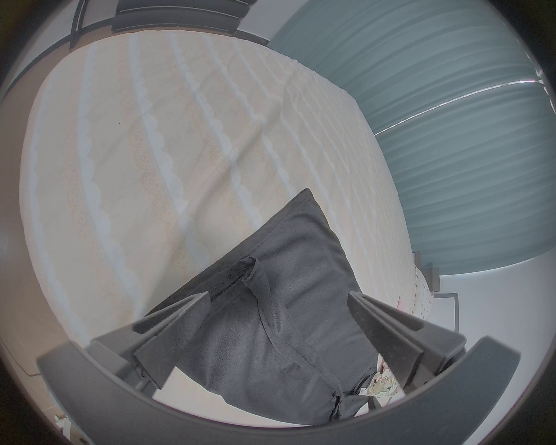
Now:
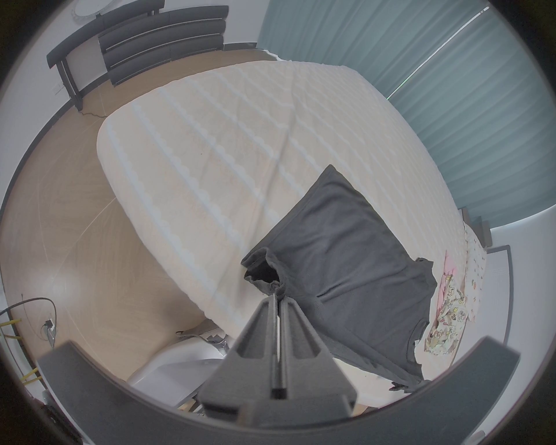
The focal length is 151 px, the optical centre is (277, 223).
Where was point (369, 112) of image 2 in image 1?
[358, 142]
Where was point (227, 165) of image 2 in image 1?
[149, 149]
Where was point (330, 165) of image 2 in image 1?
[307, 189]
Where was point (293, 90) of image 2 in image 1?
[288, 86]
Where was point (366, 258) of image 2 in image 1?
[326, 320]
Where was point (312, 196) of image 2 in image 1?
[271, 231]
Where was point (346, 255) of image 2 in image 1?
[302, 319]
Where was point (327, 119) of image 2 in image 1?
[316, 132]
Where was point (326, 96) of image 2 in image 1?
[321, 108]
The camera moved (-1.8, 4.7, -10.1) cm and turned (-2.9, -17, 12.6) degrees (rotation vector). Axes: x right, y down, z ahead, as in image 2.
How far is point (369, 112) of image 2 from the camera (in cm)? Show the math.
Same point in image 1: (358, 142)
Lens distortion: too large to triangulate
Estimated depth ≈ 50.3 cm
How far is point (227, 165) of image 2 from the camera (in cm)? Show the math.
Same point in image 1: (149, 149)
Lens distortion: too large to triangulate
Estimated depth ≈ 24.8 cm
